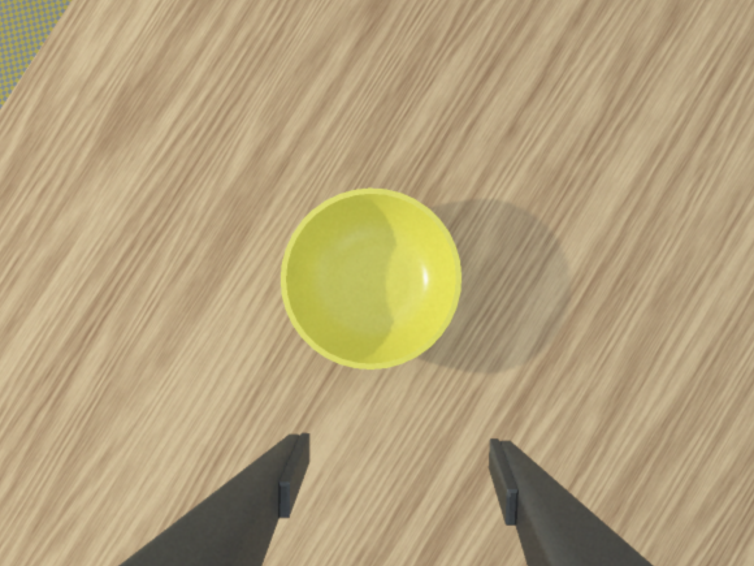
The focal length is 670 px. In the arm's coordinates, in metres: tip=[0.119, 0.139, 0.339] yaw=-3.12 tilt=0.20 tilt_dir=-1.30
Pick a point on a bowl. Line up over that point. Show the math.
Bowl: pixel (371, 279)
Where the gripper would land: (423, 374)
Error right in the picture: about -0.032 m
Error up in the picture: about 0.054 m
Picture right, in the arm's axes = (cos(yaw), sin(yaw)) = (cos(-3.12), sin(-3.12)) = (-1.000, -0.022)
Picture up, in the arm's axes = (-sin(yaw), cos(yaw)) = (0.022, -1.000)
Move = error right * picture right + error up * picture up = -0.032 * (-1.000, -0.022) + 0.054 * (0.022, -1.000) = (0.033, -0.053) m
Target = tip + move = (0.119, 0.139) + (0.033, -0.053) = (0.152, 0.086) m
Distance to move = sqrt(0.033^2 + (-0.053)^2) = 0.062 m
Lined up to begin with (within 0.02 m)? 0.062 >= 0.02, so no
